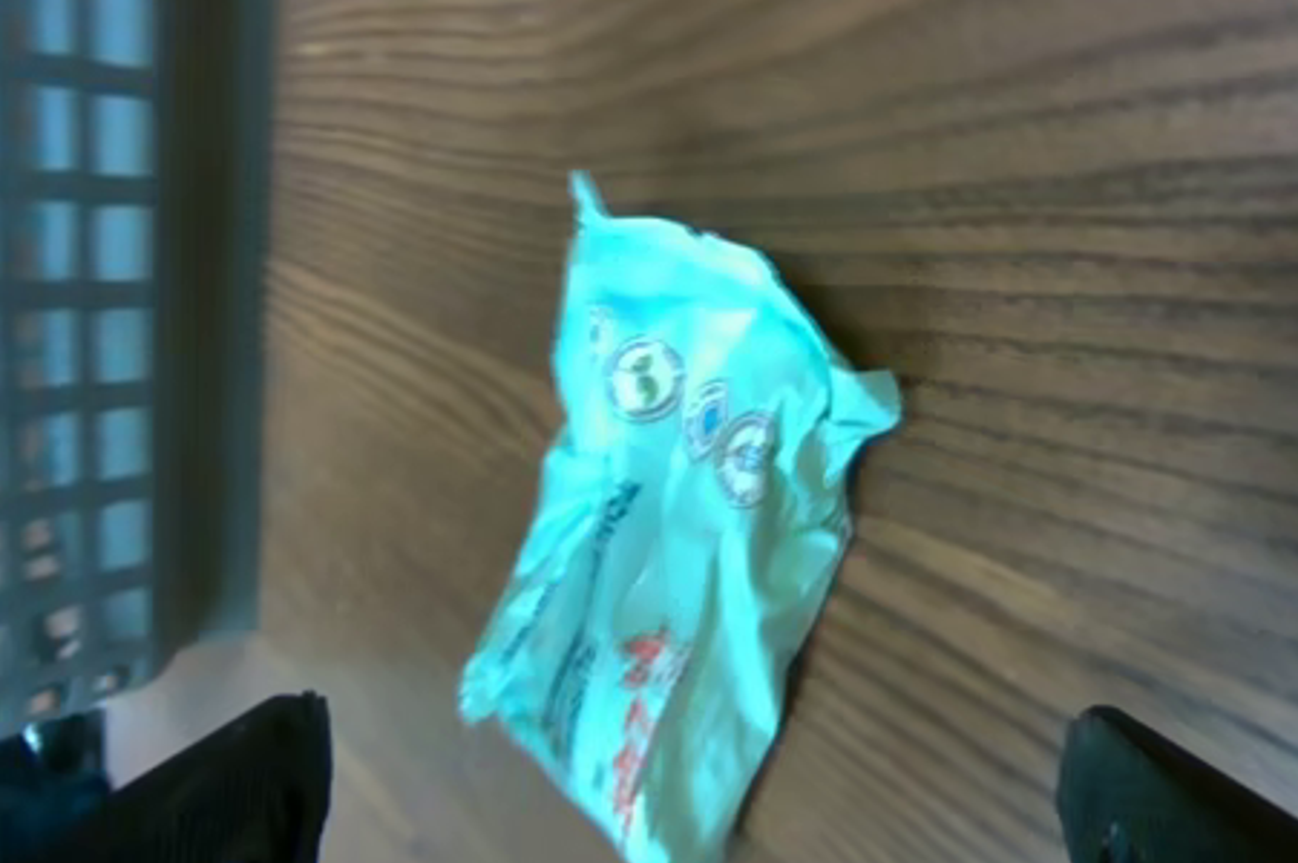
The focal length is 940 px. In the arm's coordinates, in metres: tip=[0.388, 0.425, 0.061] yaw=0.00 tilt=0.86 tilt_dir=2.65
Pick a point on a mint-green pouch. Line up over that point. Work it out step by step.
Mint-green pouch: pixel (625, 671)
Going straight down, the gripper lands at: (1015, 618)
Gap right in the image ≈ -0.056 m
Gap up in the image ≈ -0.016 m
Image right, in the arm's axes = (cos(yaw), sin(yaw)) = (cos(0.00), sin(0.00)) = (1.000, 0.000)
Image up, in the arm's axes = (-sin(yaw), cos(yaw)) = (0.000, 1.000)
Move = gap right × image right + gap up × image up = -0.056 × (1.000, 0.000) + (-0.016) × (0.000, 1.000) = (-0.056, -0.016) m
New position = tip + move = (0.388, 0.425) + (-0.056, -0.016) = (0.332, 0.409) m
Distance to move = √((-0.056)² + (-0.016)²) = 0.058 m
Lined up before moving (within 0.02 m)? 0.058 ≥ 0.02, so no
